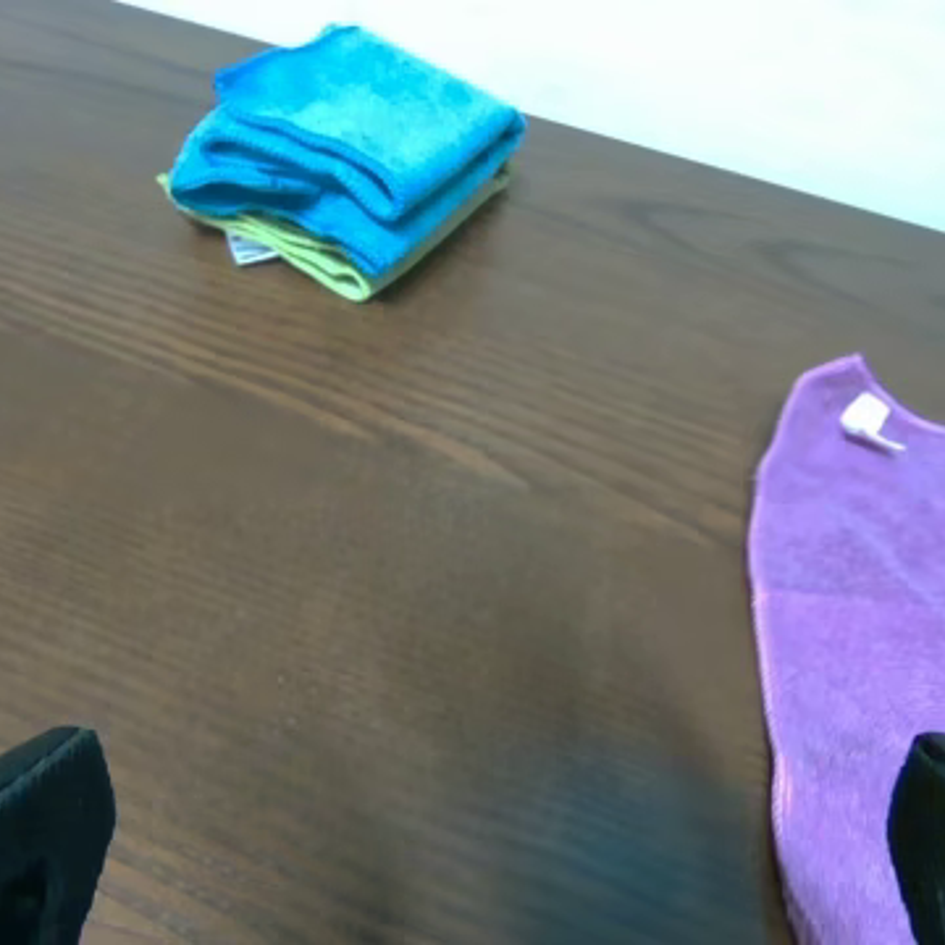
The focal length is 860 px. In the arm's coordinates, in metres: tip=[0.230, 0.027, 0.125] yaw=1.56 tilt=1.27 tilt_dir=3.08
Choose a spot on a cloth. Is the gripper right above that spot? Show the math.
Cloth: at (350, 143)
Where the gripper would land: below the picture
Offset right in the picture ≈ -0.050 m
Offset up in the picture ≈ 0.303 m
Picture right, in the arm's axes = (cos(yaw), sin(yaw)) = (cos(1.56), sin(1.56)) = (0.011, 1.000)
Picture up, in the arm's axes = (-sin(yaw), cos(yaw)) = (-1.000, 0.011)
Move = offset right × picture right + offset up × picture up = -0.050 × (0.011, 1.000) + 0.303 × (-1.000, 0.011) = (-0.304, -0.047) m
New position = tip + move = (0.230, 0.027) + (-0.304, -0.047) = (-0.074, -0.020) m
Distance to move = √((-0.304)² + (-0.047)²) = 0.308 m
Lined up (within 0.02 m)? 0.308 ≥ 0.02, so no
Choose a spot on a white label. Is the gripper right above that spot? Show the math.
White label: at (253, 250)
Where the gripper would land: below the picture
Offset right in the picture ≈ -0.092 m
Offset up in the picture ≈ 0.310 m
Picture right, in the arm's axes = (cos(yaw), sin(yaw)) = (cos(1.56), sin(1.56)) = (0.011, 1.000)
Picture up, in the arm's axes = (-sin(yaw), cos(yaw)) = (-1.000, 0.011)
Move = offset right × picture right + offset up × picture up = -0.092 × (0.011, 1.000) + 0.310 × (-1.000, 0.011) = (-0.311, -0.089) m
New position = tip + move = (0.230, 0.027) + (-0.311, -0.089) = (-0.081, -0.062) m
Distance to move = √((-0.311)² + (-0.089)²) = 0.323 m
Lined up (within 0.02 m)? 0.323 ≥ 0.02, so no
